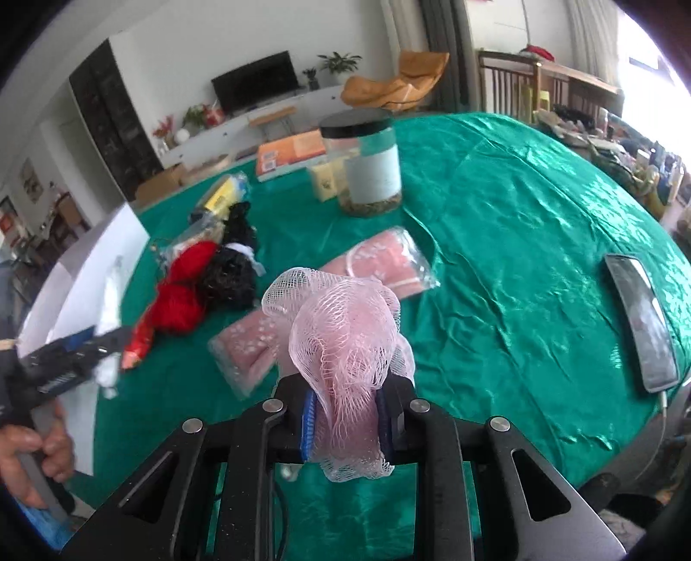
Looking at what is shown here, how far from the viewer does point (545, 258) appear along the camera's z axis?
215mm

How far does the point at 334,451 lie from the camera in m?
0.093

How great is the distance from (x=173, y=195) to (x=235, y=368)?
0.623 metres

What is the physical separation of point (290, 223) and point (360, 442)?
30.2 centimetres

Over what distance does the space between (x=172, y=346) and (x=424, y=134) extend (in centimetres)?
57.6

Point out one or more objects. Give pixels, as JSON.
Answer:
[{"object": "pink mesh sponge", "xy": [340, 327]}]

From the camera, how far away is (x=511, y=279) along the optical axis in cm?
21.0

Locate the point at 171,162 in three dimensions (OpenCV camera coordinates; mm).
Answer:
(-1994, -1435, 2401)

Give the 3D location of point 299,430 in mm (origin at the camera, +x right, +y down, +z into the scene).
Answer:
(-12, 43, 69)

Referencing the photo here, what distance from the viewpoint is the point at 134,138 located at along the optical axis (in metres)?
2.086

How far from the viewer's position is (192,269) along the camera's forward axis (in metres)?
0.250

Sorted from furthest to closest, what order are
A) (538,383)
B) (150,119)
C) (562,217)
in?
(150,119) > (562,217) > (538,383)

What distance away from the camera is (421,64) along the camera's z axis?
160.6 cm

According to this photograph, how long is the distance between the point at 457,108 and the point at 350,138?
8.482 feet

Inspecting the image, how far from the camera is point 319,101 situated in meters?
2.275

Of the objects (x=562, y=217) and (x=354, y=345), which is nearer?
(x=354, y=345)

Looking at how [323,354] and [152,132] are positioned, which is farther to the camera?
[152,132]

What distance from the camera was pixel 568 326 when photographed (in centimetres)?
16.4
